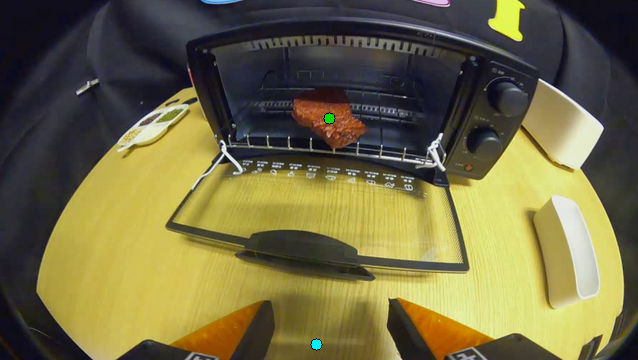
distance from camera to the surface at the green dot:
21.6 cm.
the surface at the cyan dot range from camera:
13.0 cm.
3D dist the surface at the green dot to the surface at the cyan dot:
22.0 cm.
